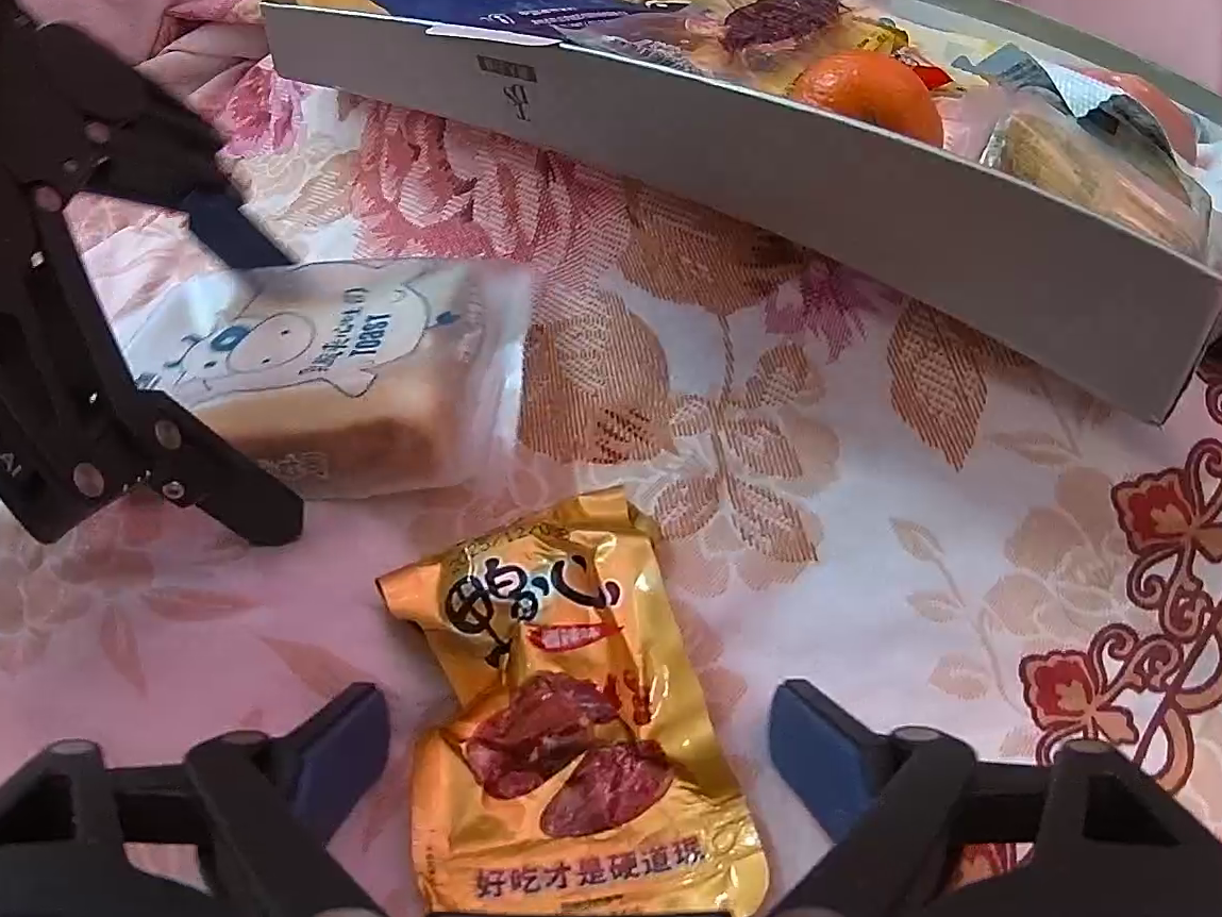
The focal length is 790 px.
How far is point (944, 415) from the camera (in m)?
0.173
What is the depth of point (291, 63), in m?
0.273
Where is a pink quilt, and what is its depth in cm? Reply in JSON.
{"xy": [900, 517], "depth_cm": 18.3}
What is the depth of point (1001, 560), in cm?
16.9
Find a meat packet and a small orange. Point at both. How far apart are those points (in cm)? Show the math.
Meat packet: pixel (581, 786), depth ~ 14.3 cm
Small orange: pixel (865, 85), depth ~ 14.2 cm
Offset in the image plane ~ 15.4 cm
Depth offset = 14.3 - 14.2 = 0.1 cm
Distance = sqrt(offset in the image plane**2 + depth offset**2) = sqrt(15.4**2 + 0.1**2) = 15.4 cm
